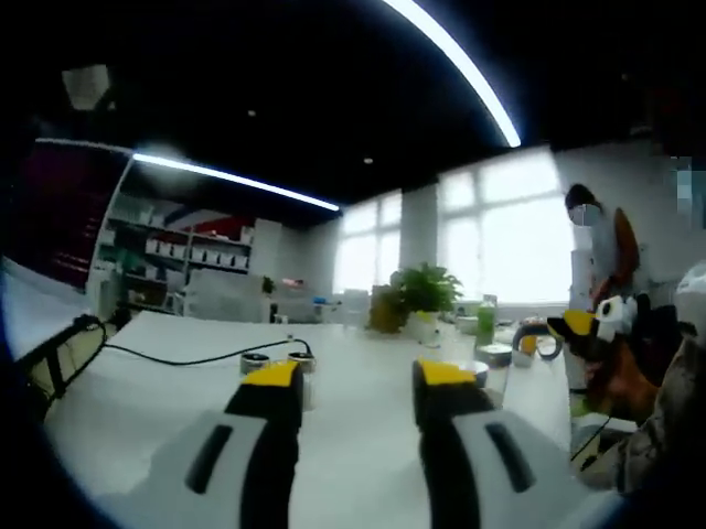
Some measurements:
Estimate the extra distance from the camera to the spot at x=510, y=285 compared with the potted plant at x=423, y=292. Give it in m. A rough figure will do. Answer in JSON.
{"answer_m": 1.0}
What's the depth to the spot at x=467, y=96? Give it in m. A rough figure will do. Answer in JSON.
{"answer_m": 1.8}
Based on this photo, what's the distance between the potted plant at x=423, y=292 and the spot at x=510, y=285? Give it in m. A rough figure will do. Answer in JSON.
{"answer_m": 1.7}
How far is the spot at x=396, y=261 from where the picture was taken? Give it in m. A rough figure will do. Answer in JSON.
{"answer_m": 3.5}
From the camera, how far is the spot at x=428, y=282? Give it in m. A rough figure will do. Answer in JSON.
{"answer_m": 1.1}
